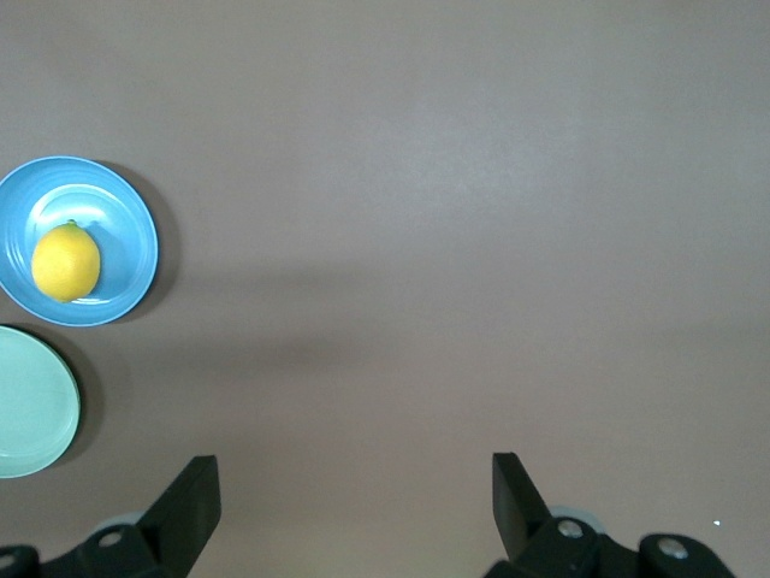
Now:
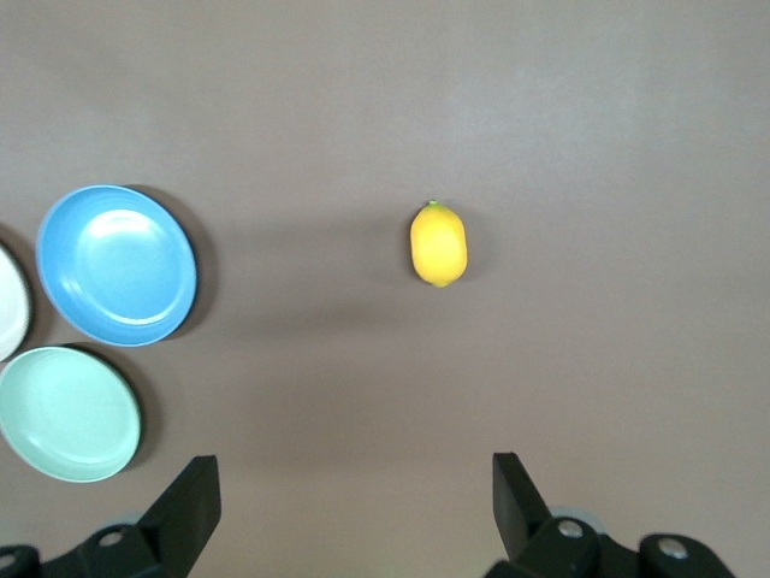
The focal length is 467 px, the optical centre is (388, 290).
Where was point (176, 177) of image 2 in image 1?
[145, 157]
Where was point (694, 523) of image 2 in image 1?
[625, 516]
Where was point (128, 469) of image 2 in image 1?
[57, 464]
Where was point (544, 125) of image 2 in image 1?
[501, 138]
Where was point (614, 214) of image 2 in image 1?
[559, 222]
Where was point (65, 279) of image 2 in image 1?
[8, 248]
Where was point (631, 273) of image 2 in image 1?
[573, 277]
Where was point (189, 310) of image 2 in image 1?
[144, 294]
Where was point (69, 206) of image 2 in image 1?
[25, 176]
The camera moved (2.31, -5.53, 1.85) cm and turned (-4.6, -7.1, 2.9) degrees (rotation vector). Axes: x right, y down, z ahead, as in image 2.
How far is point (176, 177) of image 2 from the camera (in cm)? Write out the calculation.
Same point in image 1: (145, 157)
Lens distortion: small
Without the rotation = (145, 157) rotated by (4.6, 7.1, -2.9) degrees = (203, 135)
Disparity in y = 135 - 177 = -42 px
Pixels from centre = 135 - 290 = -155 px
Depth = (focal length · move down - pixels from centre · move ahead) / disparity = (467 · (-5.53) - (-155) · 1.85) / (-42) = (-2582.51 - (-286.75)) / (-42) = -2295.76 / (-42) = 54.7 cm
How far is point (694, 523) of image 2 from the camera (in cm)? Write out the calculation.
Same point in image 1: (625, 516)
Lens distortion: small
Without the rotation = (625, 516) rotated by (4.6, 7.1, -2.9) degrees = (704, 472)
Disparity in y = 472 - 523 = -51 px
Pixels from centre = 472 - 290 = 182 px
Depth = (focal length · move down - pixels from centre · move ahead) / disparity = (467 · (-5.53) - 182 · 1.85) / (-51) = (-2582.51 - 336.7) / (-51) = -2919.21 / (-51) = 57.2 cm
